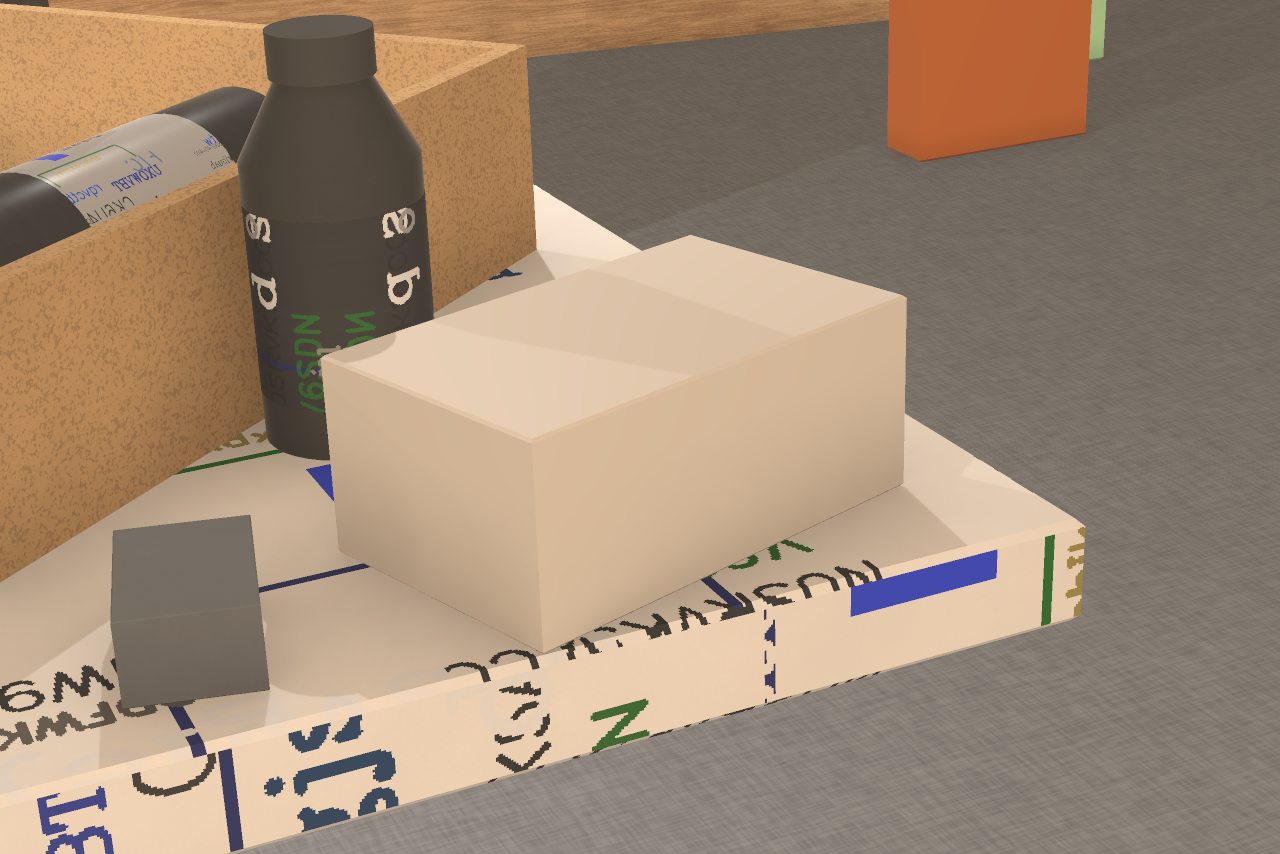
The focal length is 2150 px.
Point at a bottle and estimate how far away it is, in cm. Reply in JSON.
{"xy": [327, 218], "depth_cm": 58.1}
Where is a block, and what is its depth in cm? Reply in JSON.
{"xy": [187, 612], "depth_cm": 47.8}
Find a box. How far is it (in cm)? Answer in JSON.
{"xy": [614, 433], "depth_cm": 49.7}
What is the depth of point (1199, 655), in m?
1.81
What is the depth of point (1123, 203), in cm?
298.7
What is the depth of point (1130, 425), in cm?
226.6
